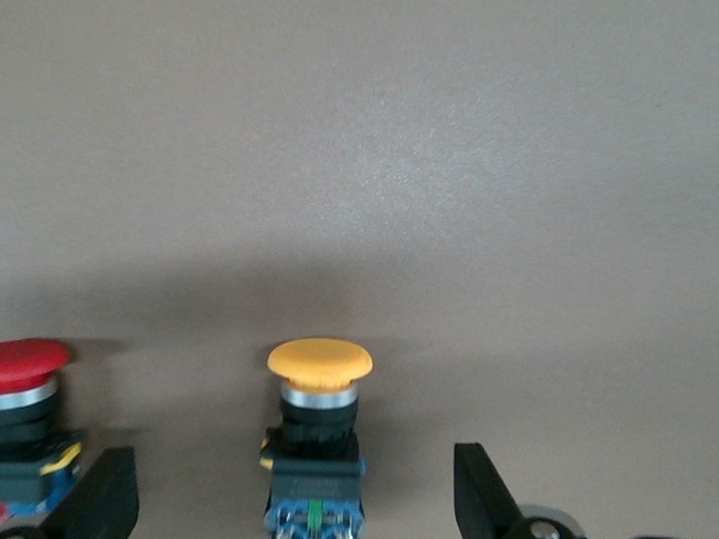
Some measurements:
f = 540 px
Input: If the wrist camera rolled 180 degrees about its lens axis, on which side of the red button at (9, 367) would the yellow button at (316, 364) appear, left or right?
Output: Left.
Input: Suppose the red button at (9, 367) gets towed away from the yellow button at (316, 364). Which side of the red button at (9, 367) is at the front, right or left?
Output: Left.
